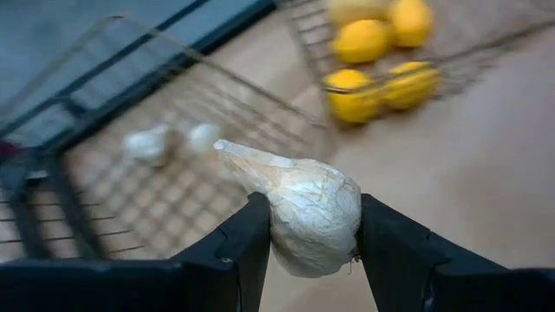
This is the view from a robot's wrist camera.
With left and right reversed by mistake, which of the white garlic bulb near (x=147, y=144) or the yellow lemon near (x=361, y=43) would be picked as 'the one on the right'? The white garlic bulb.
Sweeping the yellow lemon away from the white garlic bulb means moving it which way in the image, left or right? Right.
